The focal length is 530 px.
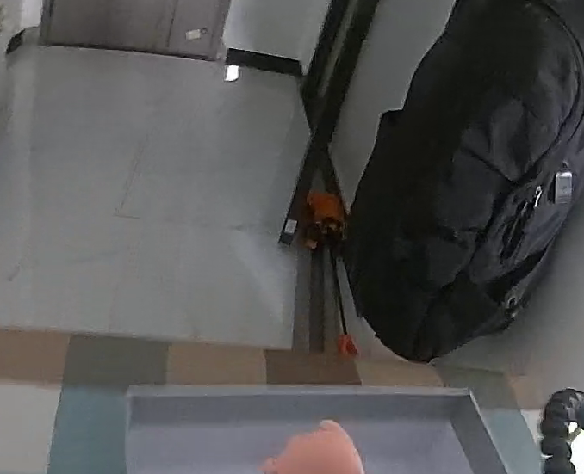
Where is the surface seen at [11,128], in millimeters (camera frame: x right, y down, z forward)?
(-836, -378, 1440)

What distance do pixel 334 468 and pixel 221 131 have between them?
1.653 metres

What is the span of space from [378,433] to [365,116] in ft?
3.643

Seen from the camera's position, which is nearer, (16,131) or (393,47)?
(393,47)

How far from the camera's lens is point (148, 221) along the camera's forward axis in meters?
1.174

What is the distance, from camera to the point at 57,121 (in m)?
1.523

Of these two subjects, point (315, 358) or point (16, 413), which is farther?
point (315, 358)

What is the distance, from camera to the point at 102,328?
2.868 ft

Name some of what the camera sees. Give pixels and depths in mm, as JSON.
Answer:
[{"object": "black backpack", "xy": [488, 164], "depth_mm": 454}]

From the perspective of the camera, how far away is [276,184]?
146.3cm

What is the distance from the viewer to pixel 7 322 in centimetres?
83.4

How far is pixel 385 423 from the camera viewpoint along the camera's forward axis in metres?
0.267

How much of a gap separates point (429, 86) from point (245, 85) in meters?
1.710

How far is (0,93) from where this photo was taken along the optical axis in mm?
1351

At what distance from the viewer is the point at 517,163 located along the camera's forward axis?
0.441 m

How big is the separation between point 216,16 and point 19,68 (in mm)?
867

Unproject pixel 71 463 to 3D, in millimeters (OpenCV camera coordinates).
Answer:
(-116, 109, 239)

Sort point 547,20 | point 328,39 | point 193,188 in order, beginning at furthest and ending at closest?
1. point 328,39
2. point 193,188
3. point 547,20
